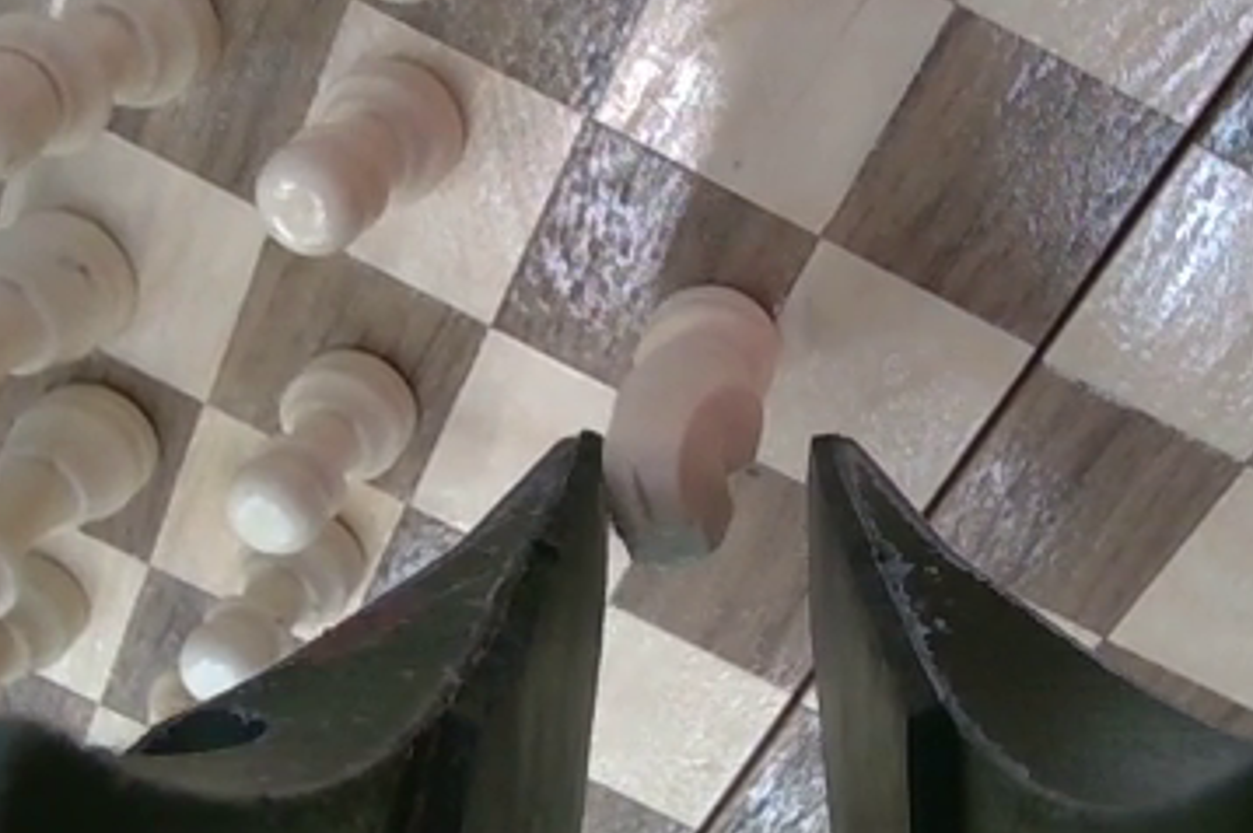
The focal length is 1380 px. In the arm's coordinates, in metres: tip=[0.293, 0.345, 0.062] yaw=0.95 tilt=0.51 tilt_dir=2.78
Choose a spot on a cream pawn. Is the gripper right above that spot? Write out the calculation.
Cream pawn: pixel (687, 386)
Going straight down, the gripper lands at: (707, 470)
Gap right in the image ≈ -0.002 m
Gap up in the image ≈ 0.012 m
Image right, in the arm's axes = (cos(yaw), sin(yaw)) = (cos(0.95), sin(0.95)) = (0.582, 0.813)
Image up, in the arm's axes = (-sin(yaw), cos(yaw)) = (-0.813, 0.582)
Move = gap right × image right + gap up × image up = -0.002 × (0.582, 0.813) + 0.012 × (-0.813, 0.582) = (-0.011, 0.005) m
New position = tip + move = (0.293, 0.345) + (-0.011, 0.005) = (0.282, 0.350) m
Distance to move = √((-0.011)² + 0.005²) = 0.012 m
Lined up (within 0.02 m)? 0.012 < 0.02, so yes
